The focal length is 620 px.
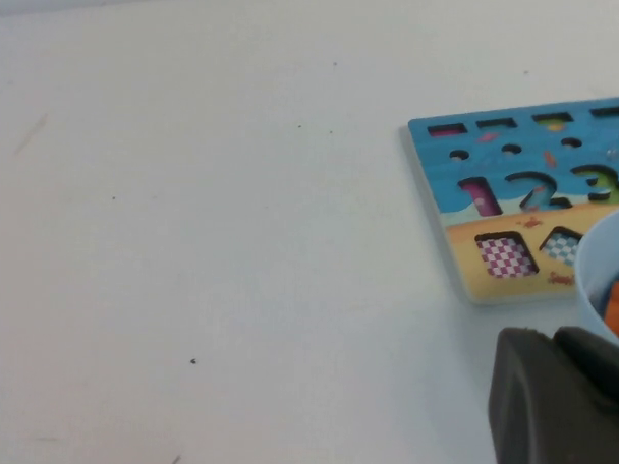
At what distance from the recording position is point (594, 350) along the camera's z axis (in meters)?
0.101

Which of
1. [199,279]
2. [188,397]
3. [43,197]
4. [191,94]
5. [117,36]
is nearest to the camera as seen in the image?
[188,397]

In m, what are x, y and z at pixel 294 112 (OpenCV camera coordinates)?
(-0.011, -0.091, 0.473)

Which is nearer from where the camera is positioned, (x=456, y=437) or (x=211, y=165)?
(x=456, y=437)

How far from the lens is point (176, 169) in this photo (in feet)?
1.387

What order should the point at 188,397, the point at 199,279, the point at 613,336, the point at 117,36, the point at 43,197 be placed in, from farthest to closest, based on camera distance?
the point at 117,36
the point at 43,197
the point at 199,279
the point at 188,397
the point at 613,336

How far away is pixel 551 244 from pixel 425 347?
0.322 ft

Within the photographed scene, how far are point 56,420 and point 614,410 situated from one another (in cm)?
25.0

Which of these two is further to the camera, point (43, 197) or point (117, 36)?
point (117, 36)

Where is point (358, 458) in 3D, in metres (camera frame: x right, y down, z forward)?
(0.020, 0.090, 0.246)

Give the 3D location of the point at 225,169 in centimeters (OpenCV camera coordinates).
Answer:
(-5.7, -4.2, 41.8)

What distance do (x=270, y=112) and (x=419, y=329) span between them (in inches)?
9.56

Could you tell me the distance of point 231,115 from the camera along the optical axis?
1.566 feet

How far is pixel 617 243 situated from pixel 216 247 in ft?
0.677

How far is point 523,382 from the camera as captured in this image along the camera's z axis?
0.092 meters

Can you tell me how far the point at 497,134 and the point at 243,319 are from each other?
221 millimetres

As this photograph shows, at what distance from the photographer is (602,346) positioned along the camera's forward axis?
102 mm

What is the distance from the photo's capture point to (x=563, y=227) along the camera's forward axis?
33.9cm

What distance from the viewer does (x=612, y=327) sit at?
261 millimetres

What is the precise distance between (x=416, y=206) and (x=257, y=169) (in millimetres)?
113

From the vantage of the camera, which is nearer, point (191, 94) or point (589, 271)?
point (589, 271)

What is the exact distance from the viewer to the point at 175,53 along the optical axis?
580mm

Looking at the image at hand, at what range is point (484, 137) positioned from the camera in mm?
415
